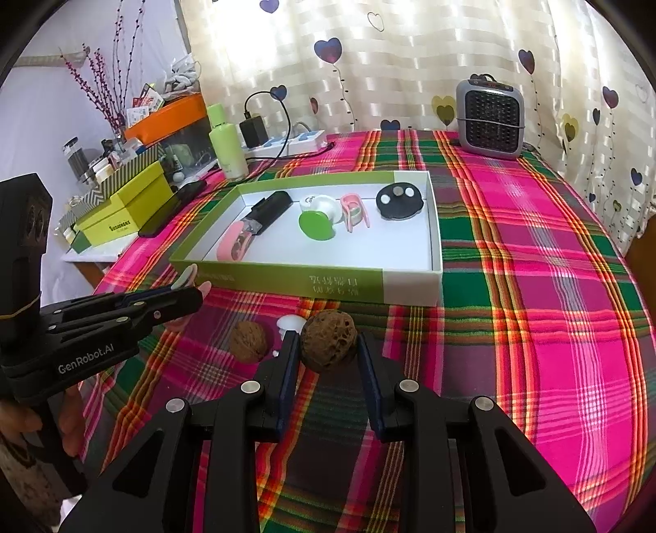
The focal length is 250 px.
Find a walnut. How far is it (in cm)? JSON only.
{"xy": [328, 340], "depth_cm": 10.6}
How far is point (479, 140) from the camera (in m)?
0.305
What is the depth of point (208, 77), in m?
0.445
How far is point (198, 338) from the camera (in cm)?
18.7
